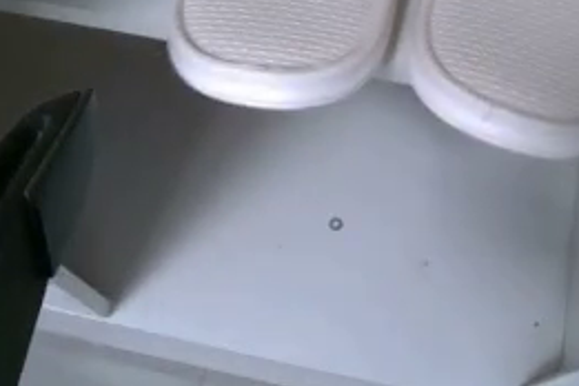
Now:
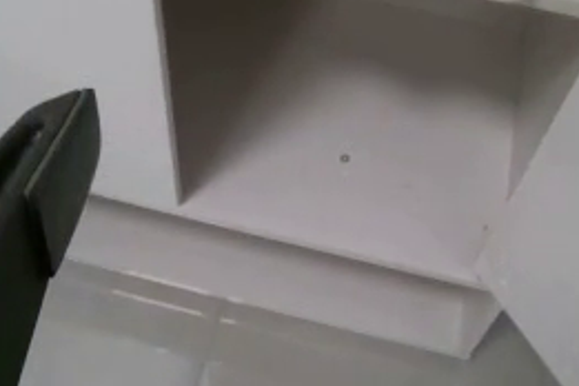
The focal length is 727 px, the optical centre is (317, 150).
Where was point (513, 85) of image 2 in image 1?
out of view
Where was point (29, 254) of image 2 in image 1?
on the gripper
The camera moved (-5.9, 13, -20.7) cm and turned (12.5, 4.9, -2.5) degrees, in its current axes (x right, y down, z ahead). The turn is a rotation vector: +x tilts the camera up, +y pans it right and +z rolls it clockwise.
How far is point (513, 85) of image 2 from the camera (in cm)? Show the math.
In image 1: out of view, so can't triangulate
Estimated depth: about 64.6 cm
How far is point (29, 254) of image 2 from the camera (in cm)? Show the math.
In image 1: it moves with the camera, so can't triangulate
Estimated depth: about 10.4 cm
